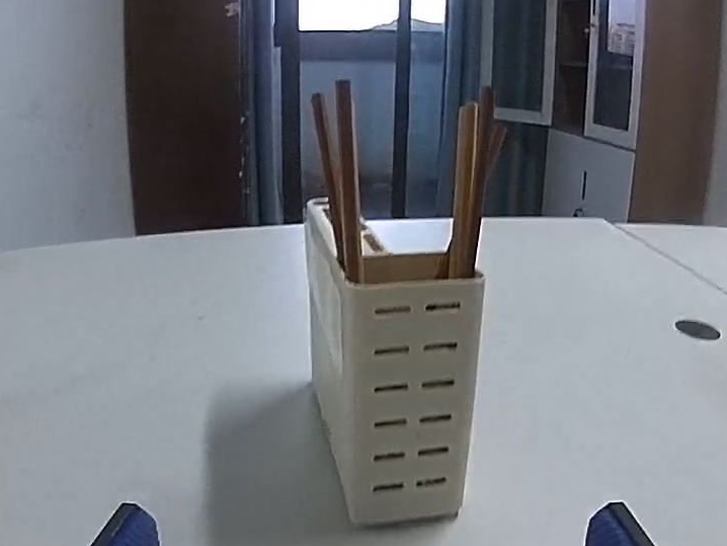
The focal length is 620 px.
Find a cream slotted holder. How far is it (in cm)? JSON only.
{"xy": [391, 342], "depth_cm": 33.4}
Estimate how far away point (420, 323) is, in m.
0.332
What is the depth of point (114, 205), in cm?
204.0
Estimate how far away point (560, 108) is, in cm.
287.5
